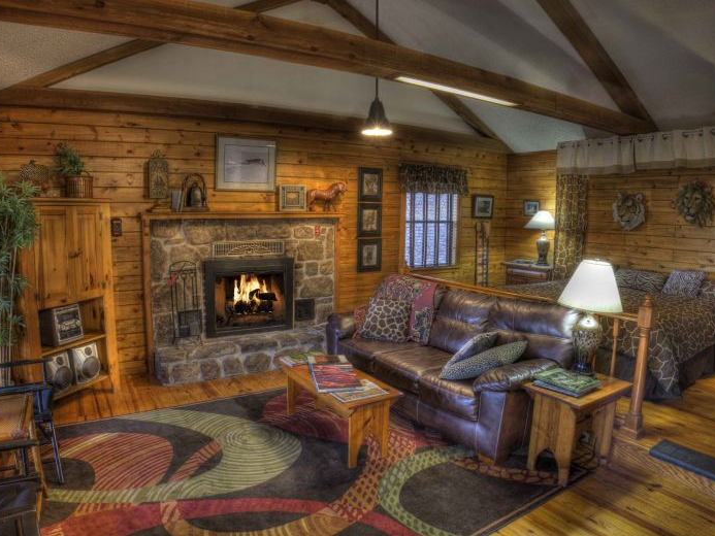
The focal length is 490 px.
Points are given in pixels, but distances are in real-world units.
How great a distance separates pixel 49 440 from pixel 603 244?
623cm

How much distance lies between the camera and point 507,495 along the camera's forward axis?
9.10 ft

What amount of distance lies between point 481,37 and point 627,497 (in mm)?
4117

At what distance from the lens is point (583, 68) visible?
483 cm

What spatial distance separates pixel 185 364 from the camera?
14.6ft

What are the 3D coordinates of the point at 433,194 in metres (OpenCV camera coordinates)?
(1.01, -0.98, 6.59)

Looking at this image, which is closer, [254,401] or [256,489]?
[256,489]

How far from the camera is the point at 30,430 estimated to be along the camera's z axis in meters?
2.54

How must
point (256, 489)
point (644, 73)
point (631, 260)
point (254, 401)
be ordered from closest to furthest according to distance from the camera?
point (256, 489), point (254, 401), point (644, 73), point (631, 260)

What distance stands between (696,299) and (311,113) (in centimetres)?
437

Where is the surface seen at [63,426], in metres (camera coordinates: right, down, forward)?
(-2.12, 1.14, 3.53)

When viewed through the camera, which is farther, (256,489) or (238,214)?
(238,214)

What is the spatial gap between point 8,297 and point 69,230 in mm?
638

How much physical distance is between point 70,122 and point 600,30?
181 inches

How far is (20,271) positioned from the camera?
3.49 metres

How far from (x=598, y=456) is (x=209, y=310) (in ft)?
11.5

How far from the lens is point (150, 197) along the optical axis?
14.8 feet

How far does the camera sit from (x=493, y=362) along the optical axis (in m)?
3.16

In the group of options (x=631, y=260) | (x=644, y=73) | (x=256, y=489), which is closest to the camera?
(x=256, y=489)

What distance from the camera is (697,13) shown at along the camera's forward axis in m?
3.70

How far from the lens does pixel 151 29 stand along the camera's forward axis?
2.49m

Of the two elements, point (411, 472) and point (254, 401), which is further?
point (254, 401)

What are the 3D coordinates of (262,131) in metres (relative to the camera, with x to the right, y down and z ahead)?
(-0.98, -1.40, 5.06)
